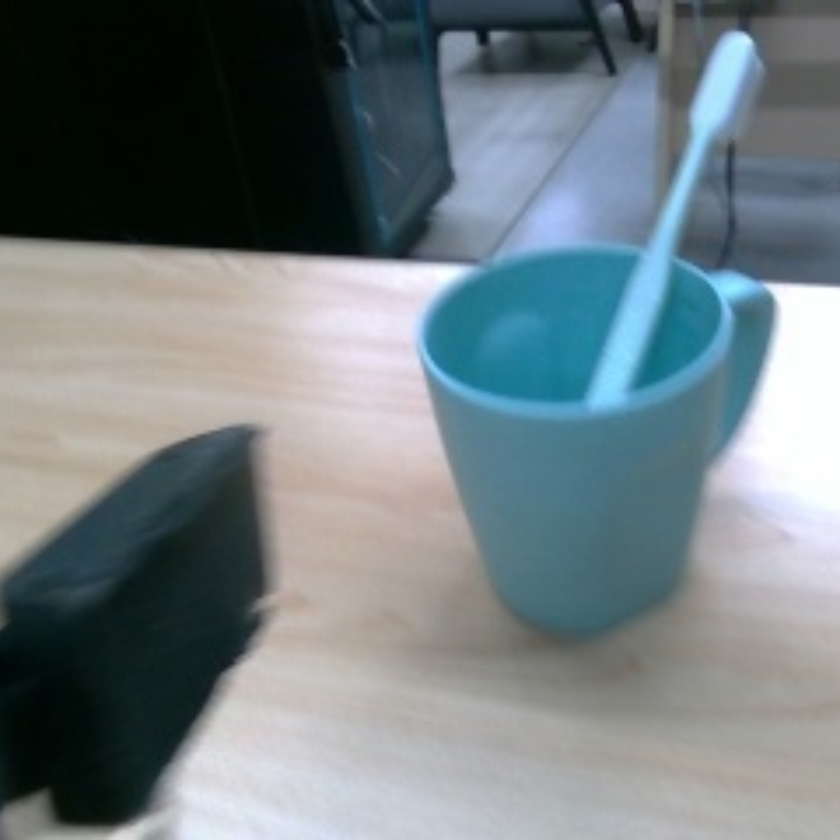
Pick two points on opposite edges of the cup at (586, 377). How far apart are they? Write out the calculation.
True size ≈ 12.0 cm
Edge pixels: (548, 250), (655, 605)
Size in the image = √((655 - 548)² + (605 - 250)²) = 371 px
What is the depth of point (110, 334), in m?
0.434
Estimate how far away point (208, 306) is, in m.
0.449
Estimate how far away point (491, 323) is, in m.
0.248
